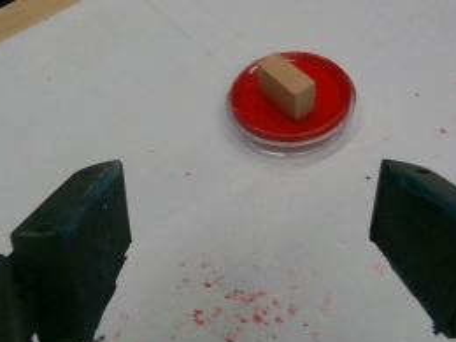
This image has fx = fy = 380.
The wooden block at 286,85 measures 24 millimetres across.
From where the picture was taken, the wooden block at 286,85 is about 211 millimetres away.
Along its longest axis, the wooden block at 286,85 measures 41 millimetres.
